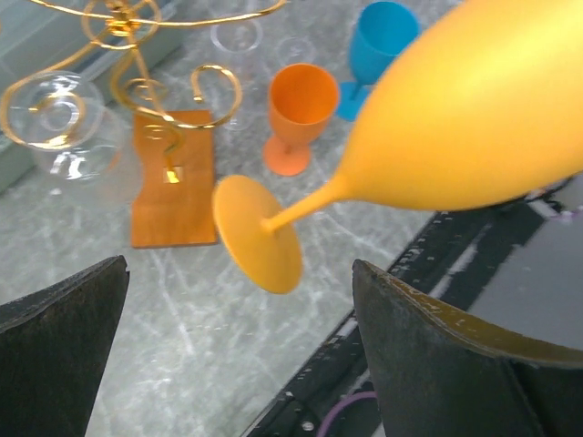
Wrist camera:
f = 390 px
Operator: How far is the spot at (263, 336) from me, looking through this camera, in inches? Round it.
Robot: 21 inches
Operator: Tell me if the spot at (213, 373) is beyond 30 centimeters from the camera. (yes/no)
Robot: yes
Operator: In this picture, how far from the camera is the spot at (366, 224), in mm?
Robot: 608 millimeters
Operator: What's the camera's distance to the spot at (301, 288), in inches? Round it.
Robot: 22 inches
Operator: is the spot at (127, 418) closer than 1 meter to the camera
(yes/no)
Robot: yes
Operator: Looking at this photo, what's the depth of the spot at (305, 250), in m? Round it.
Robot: 0.58 meters
